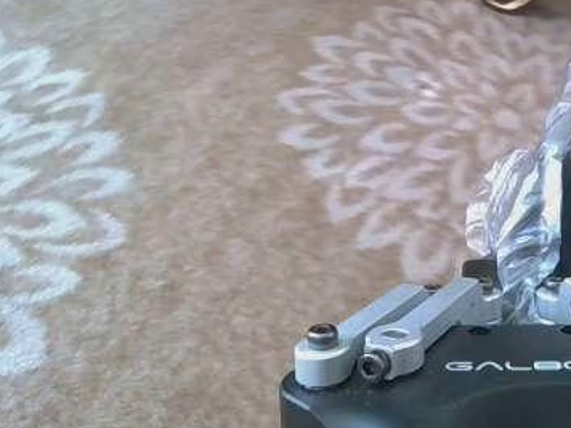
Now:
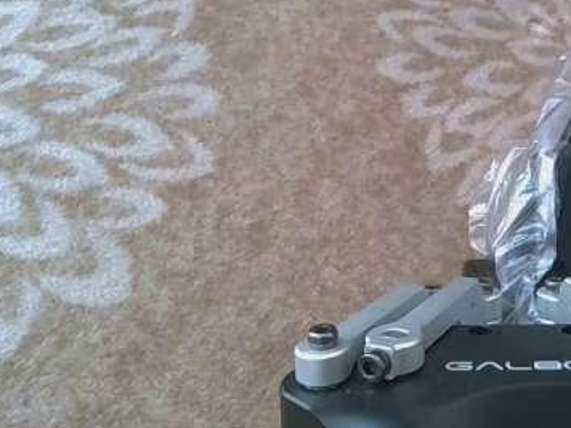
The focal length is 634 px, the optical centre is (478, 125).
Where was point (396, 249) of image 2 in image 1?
[302, 293]
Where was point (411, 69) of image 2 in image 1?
[311, 137]
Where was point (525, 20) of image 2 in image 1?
[414, 86]
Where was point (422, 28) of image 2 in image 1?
[321, 101]
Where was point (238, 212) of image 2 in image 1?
[150, 275]
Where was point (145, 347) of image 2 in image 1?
[60, 406]
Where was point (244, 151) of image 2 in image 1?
[155, 221]
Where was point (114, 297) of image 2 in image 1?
[29, 364]
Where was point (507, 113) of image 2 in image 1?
[402, 166]
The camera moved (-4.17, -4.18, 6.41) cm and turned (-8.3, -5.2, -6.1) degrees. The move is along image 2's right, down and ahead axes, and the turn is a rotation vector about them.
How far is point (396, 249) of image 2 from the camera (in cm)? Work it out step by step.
In image 1: (302, 293)
Lens distortion: small
Without the rotation = (302, 293) rotated by (8.3, 5.2, 6.1) degrees = (355, 180)
Shift in y = 180 - 249 = -69 px
Pixels from centre = 180 - 125 = 55 px
Depth = (focal length · move down - pixels from centre · move ahead) / shift = (634 · (-4.18) - 55 · 6.41) / (-69) = (-2650.12 - 352.55) / (-69) = -3002.67 / (-69) = 43.5 cm
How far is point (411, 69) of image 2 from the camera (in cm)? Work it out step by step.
In image 1: (311, 137)
Lens distortion: small
Without the rotation = (311, 137) rotated by (8.3, 5.2, 6.1) degrees = (374, 31)
Shift in y = 31 - 69 = -38 px
Pixels from centre = 31 - 125 = -94 px
Depth = (focal length · move down - pixels from centre · move ahead) / shift = (634 · (-4.18) - (-94) · 6.41) / (-38) = (-2650.12 - (-602.54)) / (-38) = -2047.58 / (-38) = 53.9 cm
